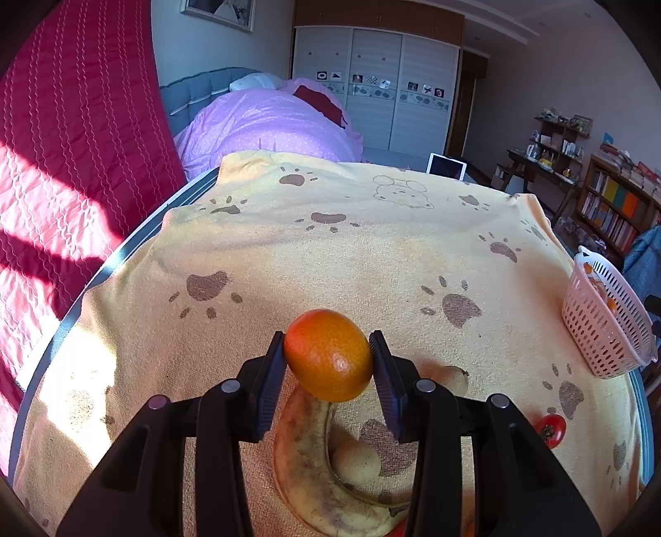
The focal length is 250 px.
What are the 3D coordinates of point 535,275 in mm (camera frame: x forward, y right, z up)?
(256, 276, -3)

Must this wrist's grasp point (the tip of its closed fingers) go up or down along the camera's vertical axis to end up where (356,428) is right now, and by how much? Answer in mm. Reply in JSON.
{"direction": "down", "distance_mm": 61}

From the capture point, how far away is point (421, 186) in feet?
1.38

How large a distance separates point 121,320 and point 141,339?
0.04m

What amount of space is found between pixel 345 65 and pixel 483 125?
9.098 ft

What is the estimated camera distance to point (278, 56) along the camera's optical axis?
91.67 inches

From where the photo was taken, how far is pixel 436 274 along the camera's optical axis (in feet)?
0.81

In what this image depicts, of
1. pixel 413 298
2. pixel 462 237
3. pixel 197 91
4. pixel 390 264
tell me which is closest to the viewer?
pixel 413 298

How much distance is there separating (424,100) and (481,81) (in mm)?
2372

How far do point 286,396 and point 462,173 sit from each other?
1.51 metres

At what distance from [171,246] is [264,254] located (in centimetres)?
11.6

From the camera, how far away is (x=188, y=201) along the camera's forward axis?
35.7 centimetres

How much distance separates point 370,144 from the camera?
3.35m

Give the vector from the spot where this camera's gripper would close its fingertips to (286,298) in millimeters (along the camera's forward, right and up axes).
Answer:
(80, -35, 13)

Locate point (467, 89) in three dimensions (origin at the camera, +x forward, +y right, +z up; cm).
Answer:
(374.1, 296.9, 389.8)

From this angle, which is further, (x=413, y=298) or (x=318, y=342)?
(x=413, y=298)

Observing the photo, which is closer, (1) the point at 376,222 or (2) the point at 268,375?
(2) the point at 268,375

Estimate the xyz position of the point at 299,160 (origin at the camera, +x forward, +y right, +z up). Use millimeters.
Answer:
(441, -53, 209)

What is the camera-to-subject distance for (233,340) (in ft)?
0.58

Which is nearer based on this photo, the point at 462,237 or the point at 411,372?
the point at 411,372

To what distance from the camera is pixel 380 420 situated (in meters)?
0.14

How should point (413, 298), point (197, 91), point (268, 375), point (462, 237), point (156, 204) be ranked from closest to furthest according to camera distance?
point (268, 375), point (413, 298), point (462, 237), point (156, 204), point (197, 91)

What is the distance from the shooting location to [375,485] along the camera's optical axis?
0.350 feet

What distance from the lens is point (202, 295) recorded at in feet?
0.67

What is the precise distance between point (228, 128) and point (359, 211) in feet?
3.44

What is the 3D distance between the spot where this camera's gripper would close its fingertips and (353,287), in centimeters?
9.8

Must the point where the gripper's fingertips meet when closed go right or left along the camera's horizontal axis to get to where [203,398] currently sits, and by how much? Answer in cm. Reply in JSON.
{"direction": "left", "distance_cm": 3.8}
